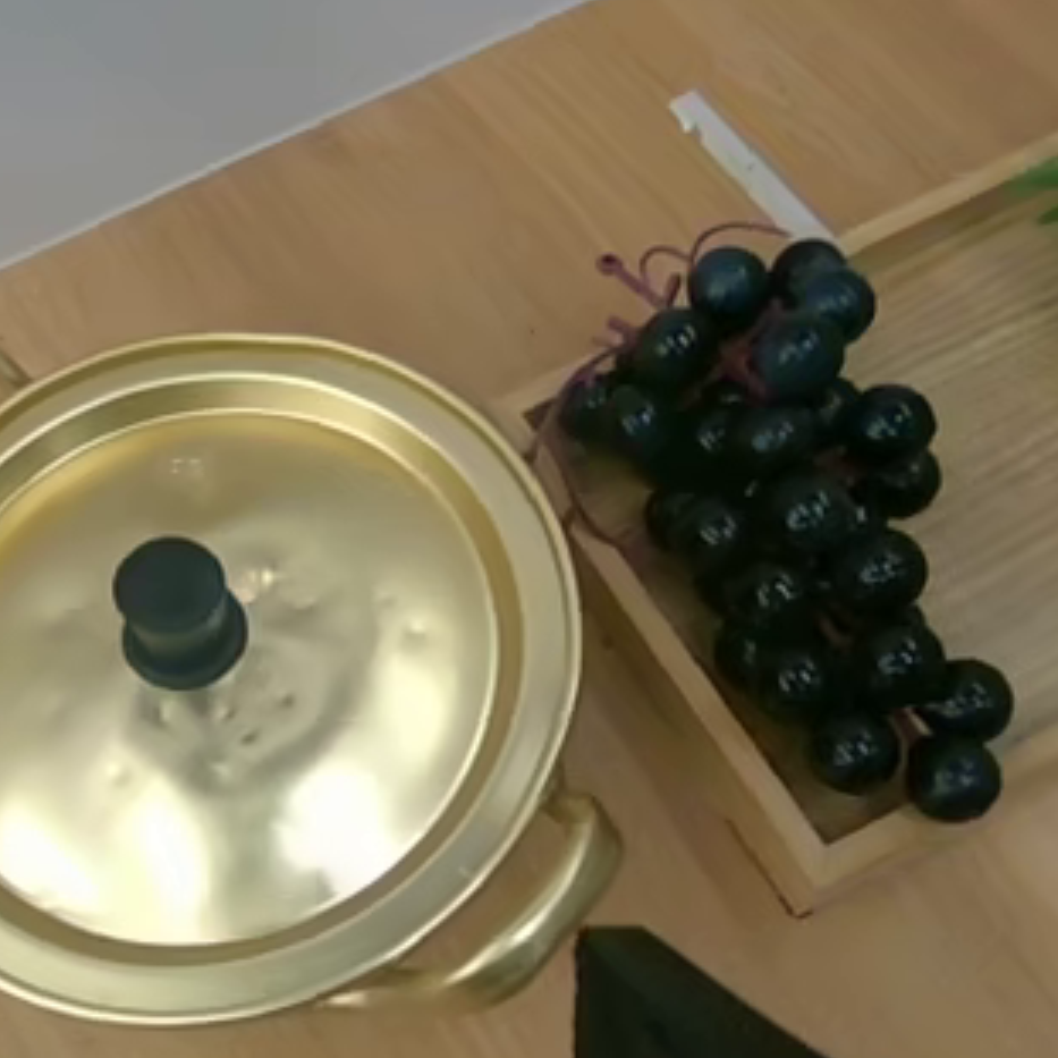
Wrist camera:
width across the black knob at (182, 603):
2.4 centimeters
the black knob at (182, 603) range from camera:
27.0 centimeters
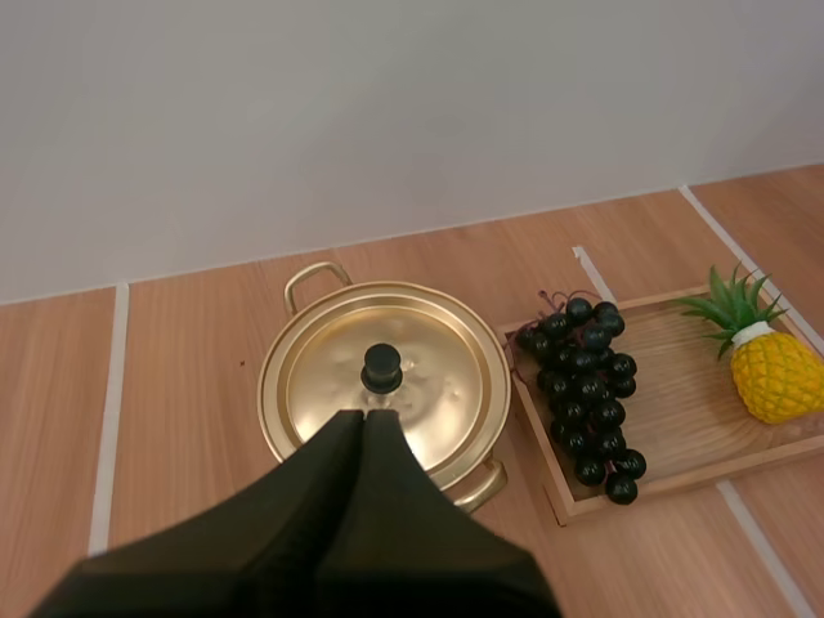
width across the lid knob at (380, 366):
2.4 centimeters
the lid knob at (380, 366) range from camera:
31.6 centimeters
